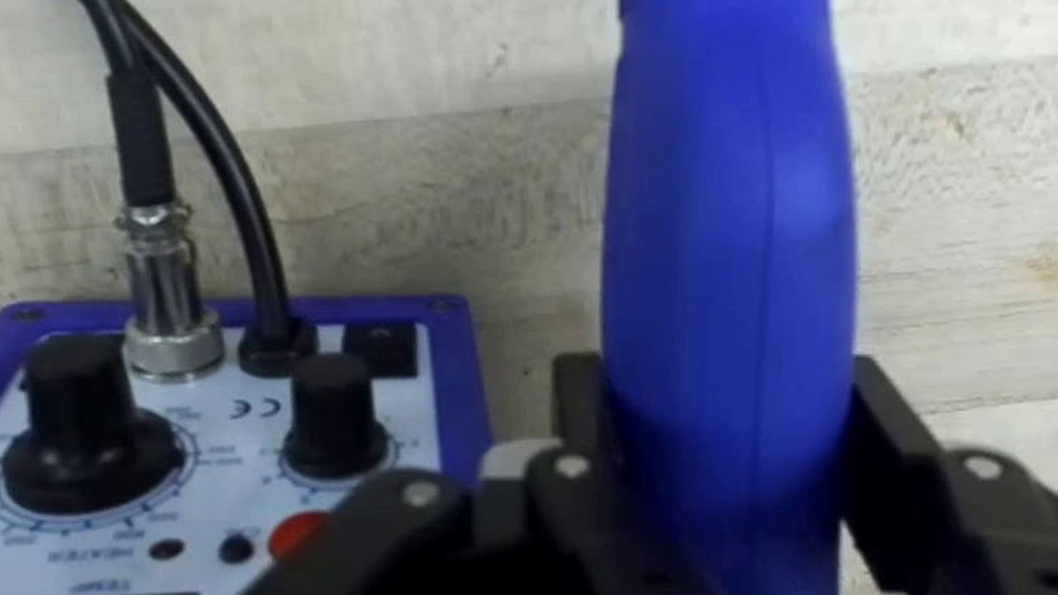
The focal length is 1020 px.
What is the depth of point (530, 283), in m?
0.239
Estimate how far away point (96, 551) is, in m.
0.150
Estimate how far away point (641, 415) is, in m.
0.143
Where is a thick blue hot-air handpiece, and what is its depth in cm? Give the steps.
Position in the image: (728, 226)
Opposite edges: (603, 281), (853, 288)
Size in pixels = √((853 - 603)² + (288 - 281)²) = 250 px
Physical size ≈ 3.4 cm
Depth = focal length × physical size / size in pixels = 1020 × 3.4 / 250 = 13.9 cm
